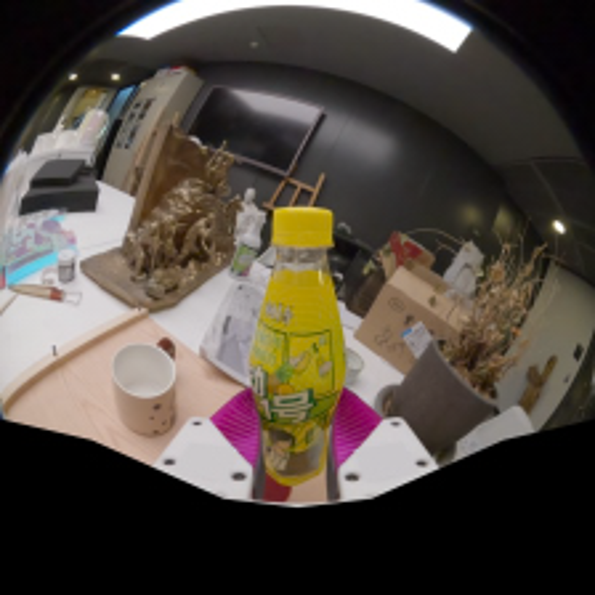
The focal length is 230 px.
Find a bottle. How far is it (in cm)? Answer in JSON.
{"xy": [296, 354], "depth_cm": 10.5}
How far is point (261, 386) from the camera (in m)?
0.11
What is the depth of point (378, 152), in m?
1.98
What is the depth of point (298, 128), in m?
1.94
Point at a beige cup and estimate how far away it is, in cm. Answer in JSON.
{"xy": [144, 375], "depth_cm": 25.3}
